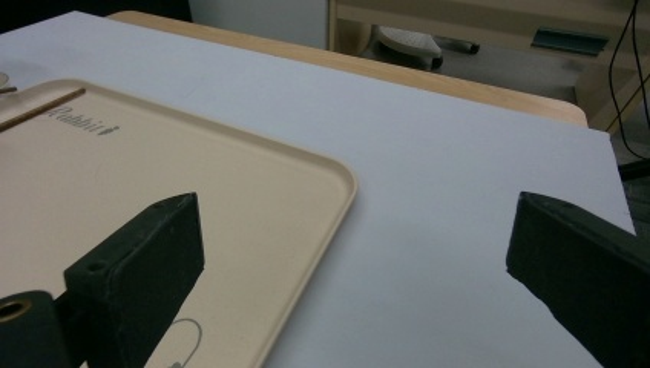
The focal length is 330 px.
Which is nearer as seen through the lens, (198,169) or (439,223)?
(439,223)

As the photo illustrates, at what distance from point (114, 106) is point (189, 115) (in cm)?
9.3

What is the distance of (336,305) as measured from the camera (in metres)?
0.21

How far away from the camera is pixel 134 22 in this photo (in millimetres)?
593

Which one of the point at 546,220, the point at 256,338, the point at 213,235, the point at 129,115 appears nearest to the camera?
the point at 546,220

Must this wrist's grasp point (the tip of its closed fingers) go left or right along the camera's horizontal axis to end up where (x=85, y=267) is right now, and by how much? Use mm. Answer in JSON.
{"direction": "left", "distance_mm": 50}

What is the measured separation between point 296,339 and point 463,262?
12.4 centimetres

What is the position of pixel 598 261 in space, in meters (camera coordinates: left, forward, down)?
(-0.055, 0.066, 0.016)

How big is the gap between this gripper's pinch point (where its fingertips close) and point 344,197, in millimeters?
155

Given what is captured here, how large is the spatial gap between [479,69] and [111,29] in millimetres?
1728

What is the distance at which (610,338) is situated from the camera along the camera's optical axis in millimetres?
66

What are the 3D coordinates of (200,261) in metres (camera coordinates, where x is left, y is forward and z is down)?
(0.033, 0.087, 0.020)

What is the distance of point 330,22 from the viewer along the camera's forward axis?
1422 mm

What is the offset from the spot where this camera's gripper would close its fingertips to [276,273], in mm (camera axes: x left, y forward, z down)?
(40, 106, 52)

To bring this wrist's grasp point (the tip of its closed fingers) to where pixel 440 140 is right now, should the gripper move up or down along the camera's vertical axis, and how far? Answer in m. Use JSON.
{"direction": "up", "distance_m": 0.049}

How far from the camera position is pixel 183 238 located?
0.258 ft

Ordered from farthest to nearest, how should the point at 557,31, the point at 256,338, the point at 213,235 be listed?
the point at 557,31 → the point at 213,235 → the point at 256,338

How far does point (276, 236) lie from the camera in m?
0.24

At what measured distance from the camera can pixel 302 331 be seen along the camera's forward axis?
194 millimetres

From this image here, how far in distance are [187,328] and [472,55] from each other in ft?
6.82

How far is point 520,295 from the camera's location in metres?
0.21

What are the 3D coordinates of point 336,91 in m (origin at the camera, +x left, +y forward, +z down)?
(-0.014, 0.392, -0.109)

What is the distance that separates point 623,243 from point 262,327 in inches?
6.89

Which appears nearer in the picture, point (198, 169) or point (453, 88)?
point (198, 169)

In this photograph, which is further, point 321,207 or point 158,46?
point 158,46

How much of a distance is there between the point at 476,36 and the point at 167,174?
1324mm

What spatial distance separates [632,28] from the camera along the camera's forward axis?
1043 mm
